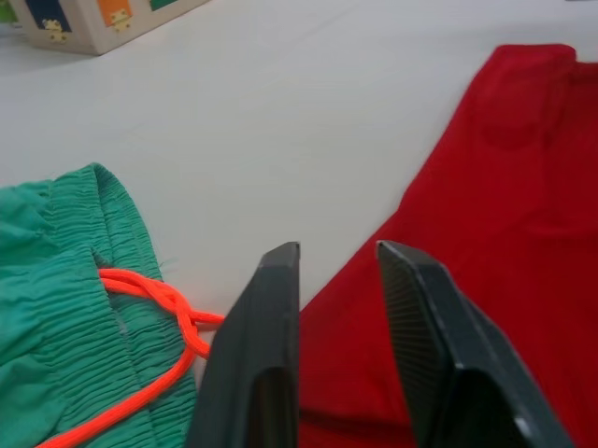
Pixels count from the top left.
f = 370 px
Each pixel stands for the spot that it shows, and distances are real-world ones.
pixel 499,124–pixel 47,287 distance: 29.3 centimetres
foreground pick, pixel 486,330 vs pixel 47,287: pixel 486,330
camera range to pixel 262,303: 6.8 centimetres
pixel 544,133 minus pixel 94,382 depth: 12.4 centimetres
